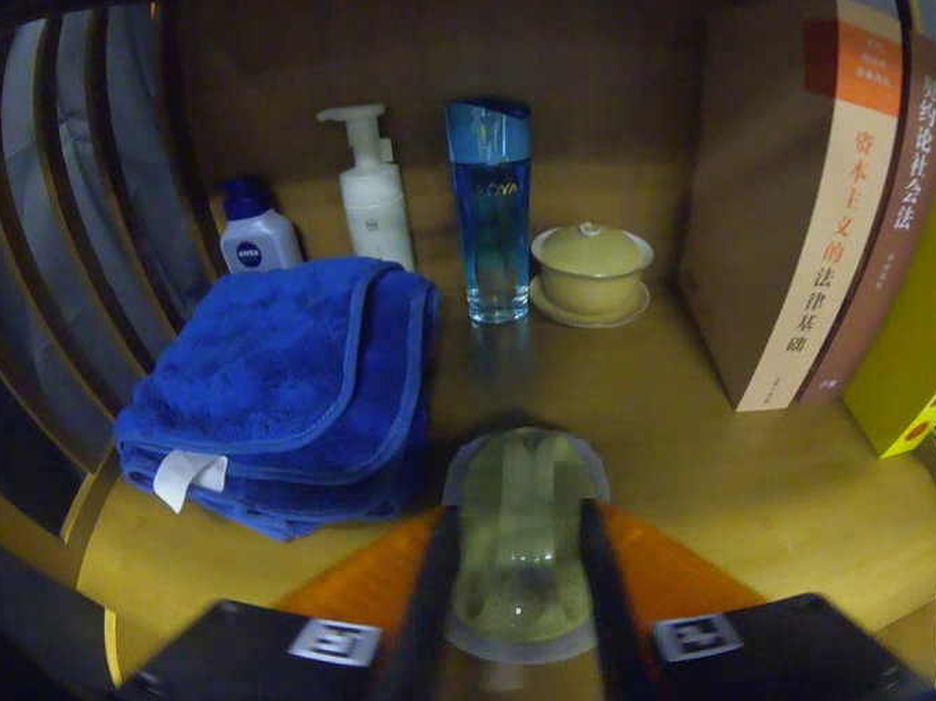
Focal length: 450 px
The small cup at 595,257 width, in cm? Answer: 8 cm
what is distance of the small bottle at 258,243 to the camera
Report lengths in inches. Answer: 12 in
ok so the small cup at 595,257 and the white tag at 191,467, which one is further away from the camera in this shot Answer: the small cup
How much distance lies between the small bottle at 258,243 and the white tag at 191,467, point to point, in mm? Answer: 209 mm
